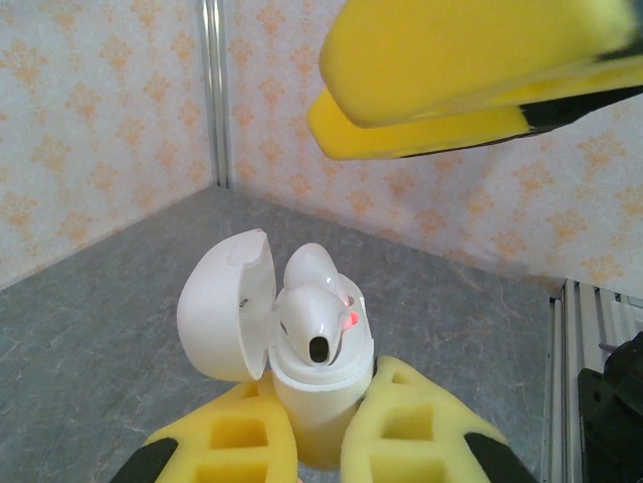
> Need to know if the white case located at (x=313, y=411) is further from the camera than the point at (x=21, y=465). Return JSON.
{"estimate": false}
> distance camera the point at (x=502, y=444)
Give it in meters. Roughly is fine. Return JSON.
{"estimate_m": 0.06}
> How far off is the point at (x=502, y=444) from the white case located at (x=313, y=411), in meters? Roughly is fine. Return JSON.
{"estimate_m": 0.03}
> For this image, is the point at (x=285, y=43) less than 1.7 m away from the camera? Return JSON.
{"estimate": true}
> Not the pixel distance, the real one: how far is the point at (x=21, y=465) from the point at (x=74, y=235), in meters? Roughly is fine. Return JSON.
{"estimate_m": 0.38}
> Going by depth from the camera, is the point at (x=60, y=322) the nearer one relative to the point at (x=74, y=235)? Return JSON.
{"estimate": true}
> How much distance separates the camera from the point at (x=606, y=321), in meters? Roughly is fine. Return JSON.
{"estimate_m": 0.58}
